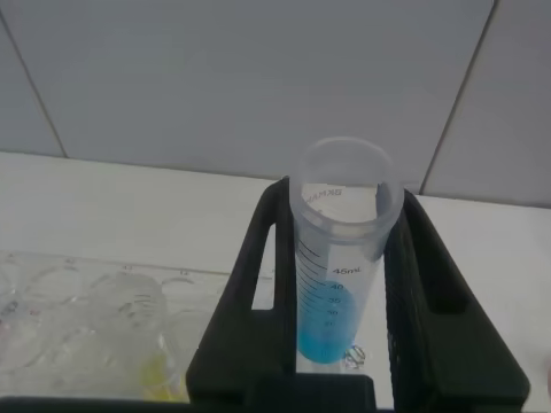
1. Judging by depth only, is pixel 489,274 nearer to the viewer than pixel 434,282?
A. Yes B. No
B
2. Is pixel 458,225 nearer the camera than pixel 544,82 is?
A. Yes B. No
B
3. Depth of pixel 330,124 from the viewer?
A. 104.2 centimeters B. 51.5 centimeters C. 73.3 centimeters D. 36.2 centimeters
D
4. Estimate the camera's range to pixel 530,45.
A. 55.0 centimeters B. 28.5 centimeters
B
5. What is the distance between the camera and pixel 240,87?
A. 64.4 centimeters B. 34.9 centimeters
B
